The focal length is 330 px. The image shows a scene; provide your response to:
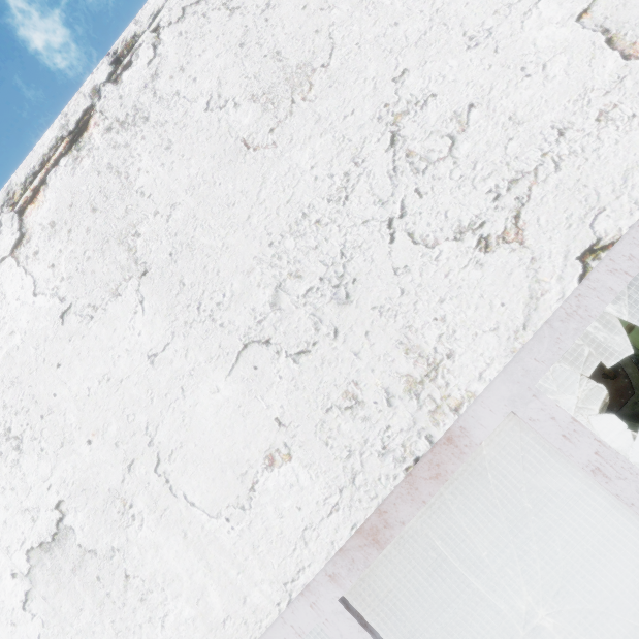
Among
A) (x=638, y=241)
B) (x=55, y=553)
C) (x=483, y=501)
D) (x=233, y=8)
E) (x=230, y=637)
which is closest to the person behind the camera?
(x=638, y=241)

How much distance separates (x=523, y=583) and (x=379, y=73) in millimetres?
9658

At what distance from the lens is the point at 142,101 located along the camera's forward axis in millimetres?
1900

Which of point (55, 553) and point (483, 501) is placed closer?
point (55, 553)

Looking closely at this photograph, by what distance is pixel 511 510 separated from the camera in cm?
906

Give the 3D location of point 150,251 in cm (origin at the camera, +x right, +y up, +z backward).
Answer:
(-93, 37, -180)

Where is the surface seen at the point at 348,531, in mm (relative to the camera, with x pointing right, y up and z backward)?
(131, -963, -1498)

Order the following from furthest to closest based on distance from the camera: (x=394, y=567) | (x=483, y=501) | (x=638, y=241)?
1. (x=483, y=501)
2. (x=394, y=567)
3. (x=638, y=241)

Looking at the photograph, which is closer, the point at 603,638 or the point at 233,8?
the point at 233,8

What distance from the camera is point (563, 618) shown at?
592 cm

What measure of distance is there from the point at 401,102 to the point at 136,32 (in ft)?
5.38

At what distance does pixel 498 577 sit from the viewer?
7766mm

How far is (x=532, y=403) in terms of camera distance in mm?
1456

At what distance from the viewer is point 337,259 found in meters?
1.62

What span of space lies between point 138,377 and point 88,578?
106cm

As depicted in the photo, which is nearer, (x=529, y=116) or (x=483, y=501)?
(x=529, y=116)

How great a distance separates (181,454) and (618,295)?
536 inches

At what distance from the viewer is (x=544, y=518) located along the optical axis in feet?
26.0

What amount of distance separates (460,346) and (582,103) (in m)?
1.22

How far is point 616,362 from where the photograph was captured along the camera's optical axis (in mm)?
7099

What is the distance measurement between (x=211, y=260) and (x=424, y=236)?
1083mm

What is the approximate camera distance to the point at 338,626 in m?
1.50

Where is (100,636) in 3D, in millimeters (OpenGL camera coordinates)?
(-1106, -1601, -1647)
